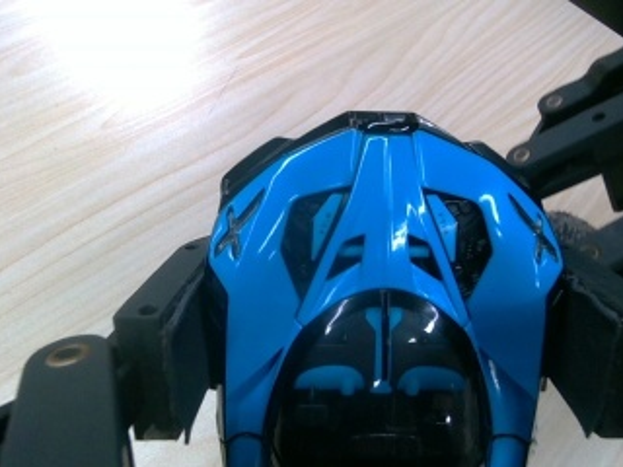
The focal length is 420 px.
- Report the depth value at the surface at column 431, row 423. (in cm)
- 6.6 centimeters.
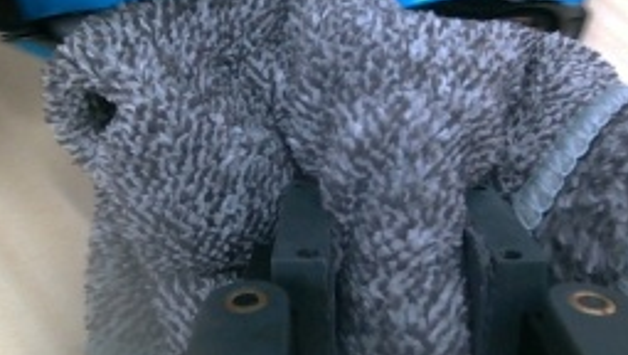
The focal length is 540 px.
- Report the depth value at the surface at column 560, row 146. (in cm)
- 7.9 centimeters.
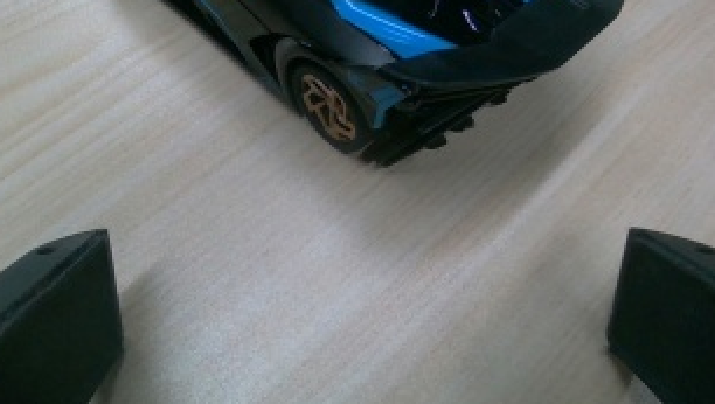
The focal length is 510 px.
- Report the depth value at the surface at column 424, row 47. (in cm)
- 9.4 centimeters.
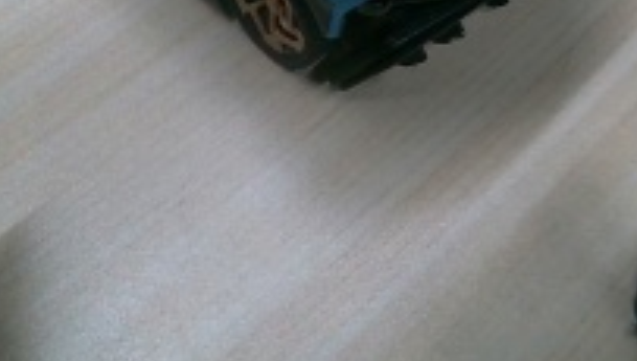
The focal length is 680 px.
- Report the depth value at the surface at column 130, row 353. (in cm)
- 9.6 centimeters.
